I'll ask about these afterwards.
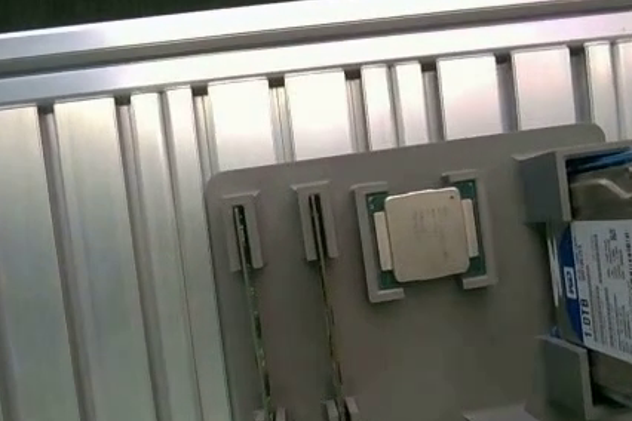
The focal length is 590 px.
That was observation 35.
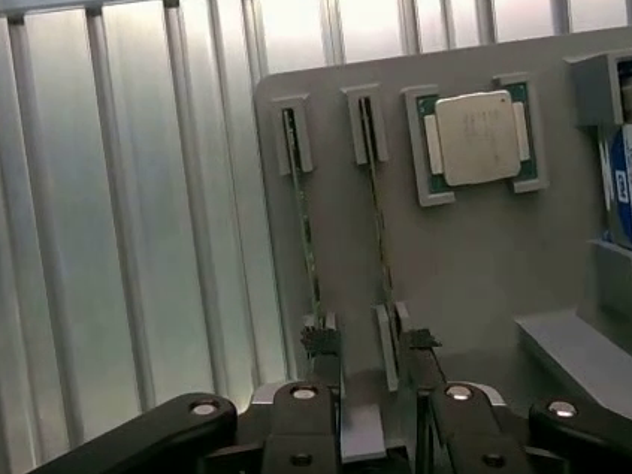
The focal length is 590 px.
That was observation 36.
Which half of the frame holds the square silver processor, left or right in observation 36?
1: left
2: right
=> 2: right
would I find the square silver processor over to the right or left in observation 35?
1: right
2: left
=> 1: right
